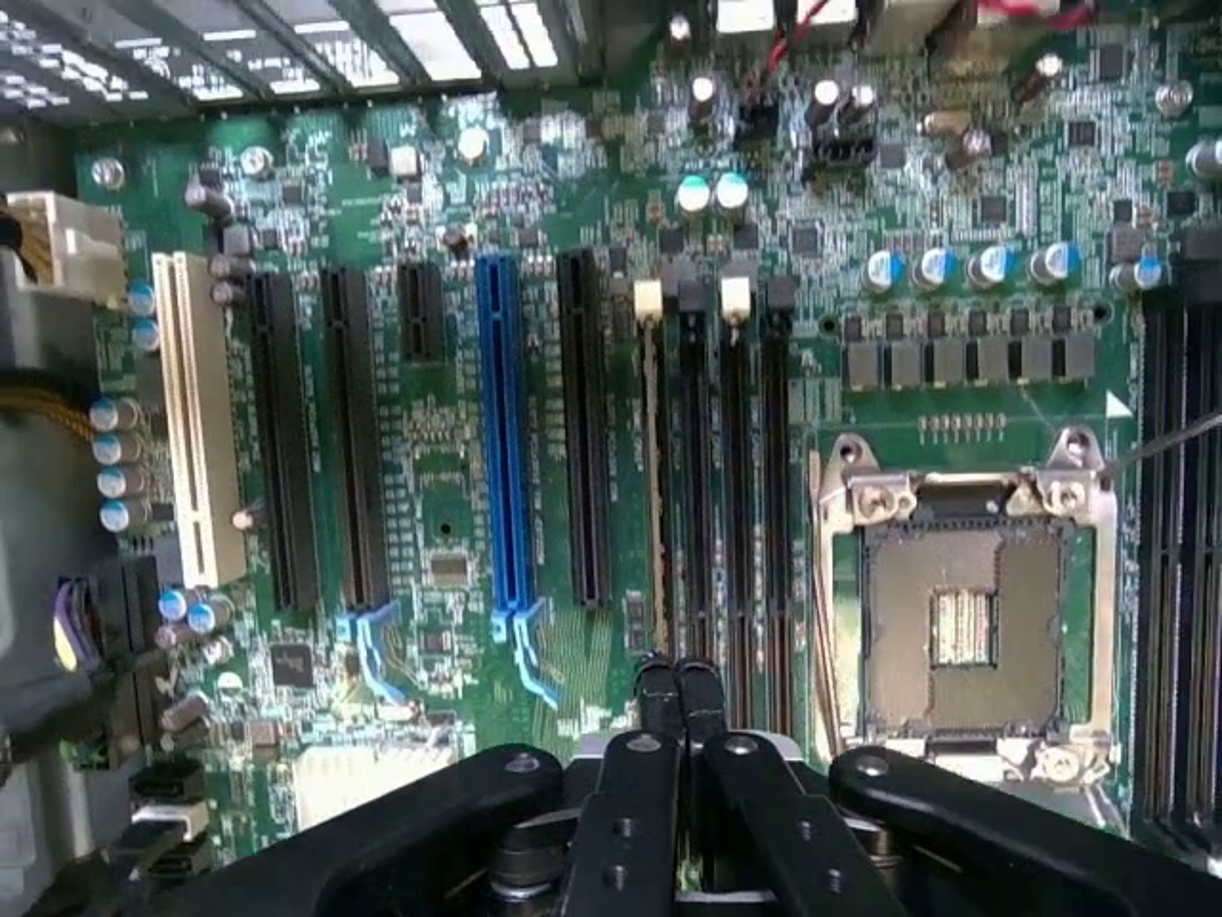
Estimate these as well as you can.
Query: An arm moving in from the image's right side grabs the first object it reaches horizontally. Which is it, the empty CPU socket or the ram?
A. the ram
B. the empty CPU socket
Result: B
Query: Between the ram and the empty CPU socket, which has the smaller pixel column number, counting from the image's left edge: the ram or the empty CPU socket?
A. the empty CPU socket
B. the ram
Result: B
